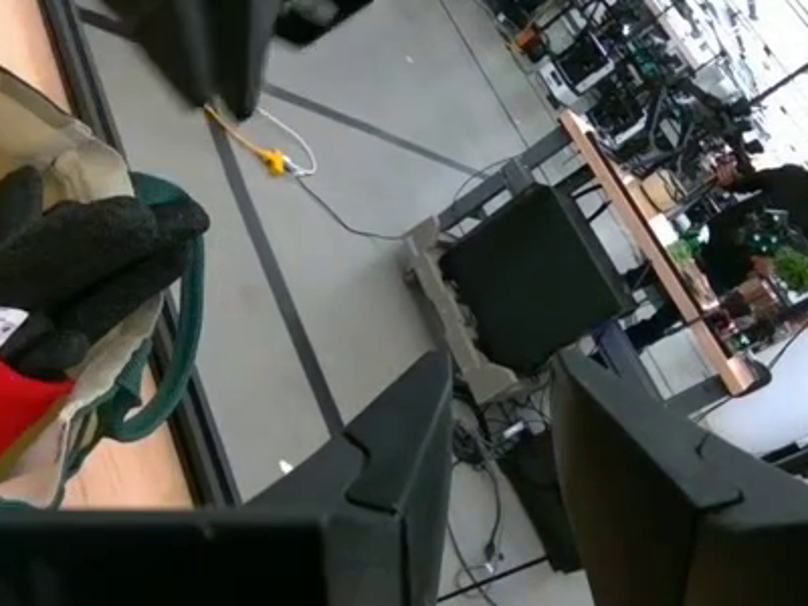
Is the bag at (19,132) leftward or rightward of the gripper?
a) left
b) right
a)
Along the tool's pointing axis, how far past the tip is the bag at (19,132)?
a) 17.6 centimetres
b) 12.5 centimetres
a)
